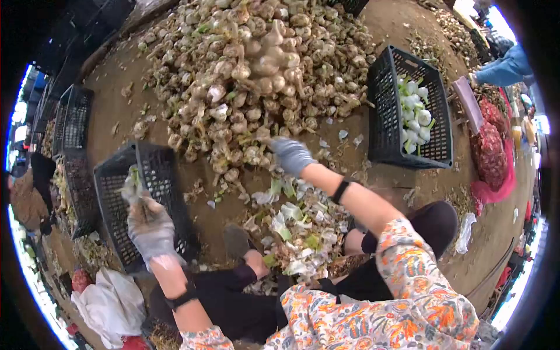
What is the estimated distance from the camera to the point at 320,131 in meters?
0.659

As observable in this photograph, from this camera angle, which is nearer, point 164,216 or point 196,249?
point 164,216

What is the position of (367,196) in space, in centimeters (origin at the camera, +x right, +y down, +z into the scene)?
(16.5, 3.6, 30.7)

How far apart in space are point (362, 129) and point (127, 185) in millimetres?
976

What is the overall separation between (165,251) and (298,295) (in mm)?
265

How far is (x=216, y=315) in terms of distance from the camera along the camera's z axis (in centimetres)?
64.4

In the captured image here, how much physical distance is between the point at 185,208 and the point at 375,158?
77.6cm

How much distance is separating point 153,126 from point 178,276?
0.700 meters

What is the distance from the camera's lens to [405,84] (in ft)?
1.841

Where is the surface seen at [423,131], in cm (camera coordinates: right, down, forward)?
(60.5, -19.2, 55.0)

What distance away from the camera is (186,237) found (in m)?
0.645

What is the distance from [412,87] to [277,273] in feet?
3.171

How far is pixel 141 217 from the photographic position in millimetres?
274

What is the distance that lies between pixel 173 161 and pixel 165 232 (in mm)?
454

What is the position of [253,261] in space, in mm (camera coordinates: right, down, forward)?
(-87, 287, 559)

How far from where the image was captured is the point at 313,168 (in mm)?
386

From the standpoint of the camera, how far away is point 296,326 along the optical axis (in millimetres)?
214

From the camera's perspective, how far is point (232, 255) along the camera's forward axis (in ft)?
2.090

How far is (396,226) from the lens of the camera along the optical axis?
259mm
